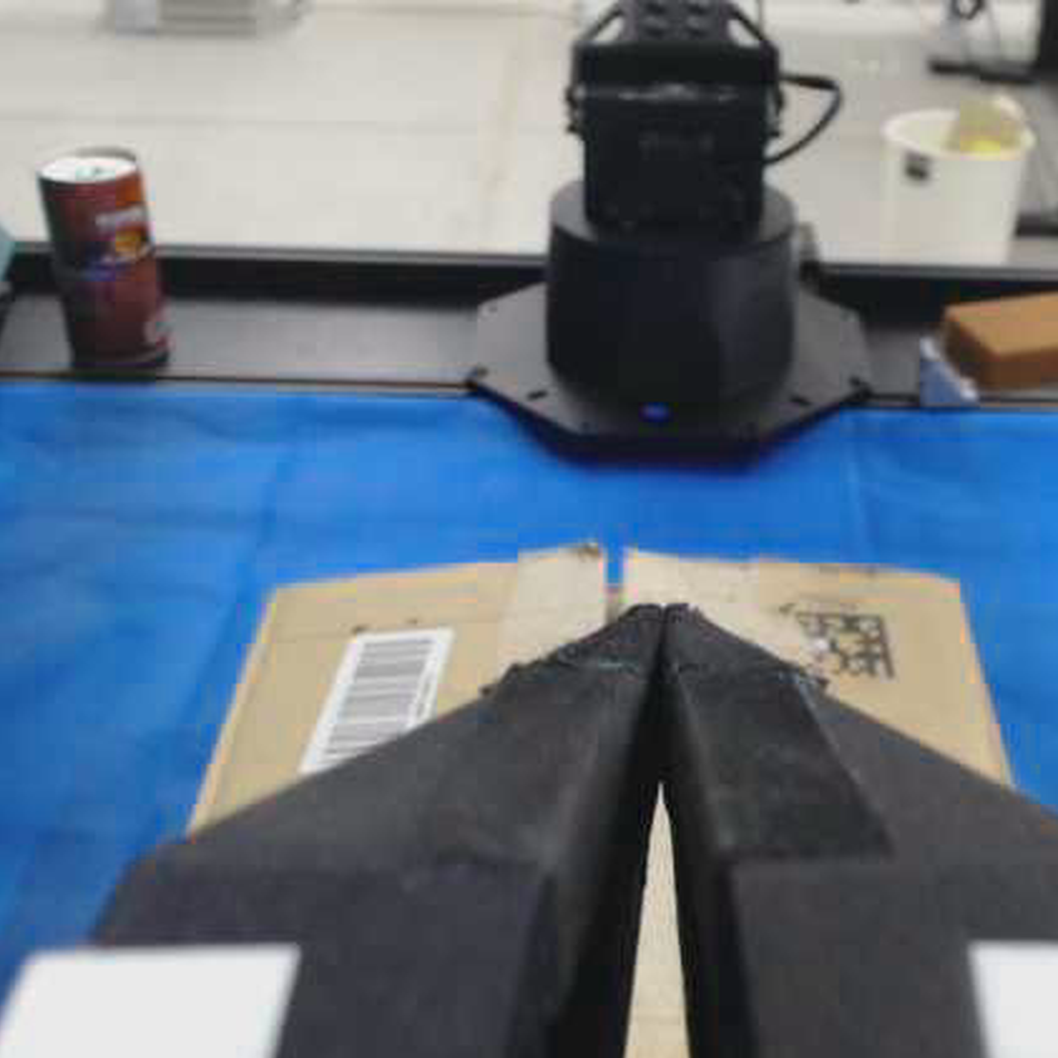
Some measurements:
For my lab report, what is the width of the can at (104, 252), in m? 0.054 metres
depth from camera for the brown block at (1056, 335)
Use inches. 33.6 inches
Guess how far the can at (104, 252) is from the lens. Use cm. 83.6 centimetres
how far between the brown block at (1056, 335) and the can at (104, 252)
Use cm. 50.4 centimetres
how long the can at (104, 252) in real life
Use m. 0.122 metres
